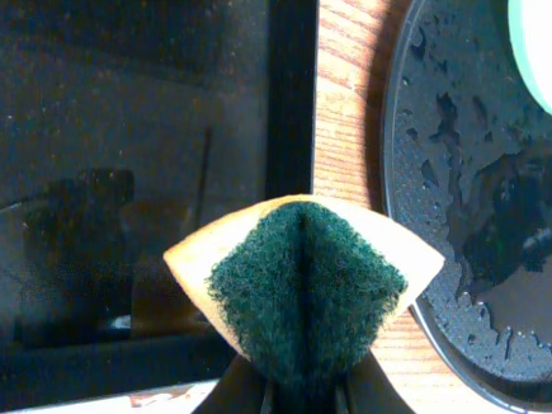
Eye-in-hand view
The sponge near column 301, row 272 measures 3.4cm across.
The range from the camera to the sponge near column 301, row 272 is 7.3cm.
